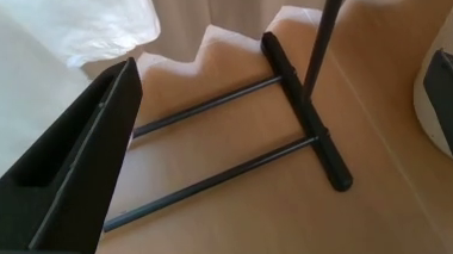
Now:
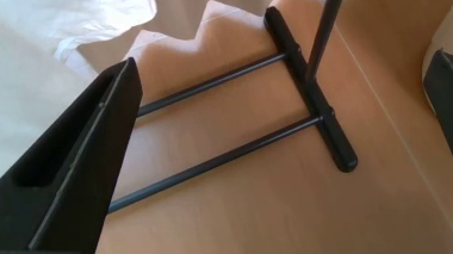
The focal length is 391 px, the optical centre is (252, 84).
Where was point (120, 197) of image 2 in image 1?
[117, 215]
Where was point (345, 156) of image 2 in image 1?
[340, 176]
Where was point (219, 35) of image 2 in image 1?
[218, 58]
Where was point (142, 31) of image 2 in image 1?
[144, 54]
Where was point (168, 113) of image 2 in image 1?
[167, 133]
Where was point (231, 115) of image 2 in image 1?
[229, 135]
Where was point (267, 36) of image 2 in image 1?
[264, 59]
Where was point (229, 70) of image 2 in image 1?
[226, 92]
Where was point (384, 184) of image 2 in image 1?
[378, 203]
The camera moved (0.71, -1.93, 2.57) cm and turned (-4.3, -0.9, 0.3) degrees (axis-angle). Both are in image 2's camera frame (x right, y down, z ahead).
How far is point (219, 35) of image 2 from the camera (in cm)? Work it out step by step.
Match in image 1: (218, 58)
Lens distortion: small
Without the rotation = (218, 58) rotated by (4.3, 0.9, -0.3) degrees = (224, 29)
Disparity in y = 29 - 35 = -6 px, too small to triangulate
Depth by eye ≈ 93.8 cm
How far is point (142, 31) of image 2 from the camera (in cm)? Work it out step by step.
Match in image 1: (144, 54)
Lens distortion: small
Without the rotation = (144, 54) rotated by (4.3, 0.9, -0.3) degrees = (149, 25)
Disparity in x = 149 - 142 = 7 px, too small to triangulate
Depth by eye ≈ 91.7 cm
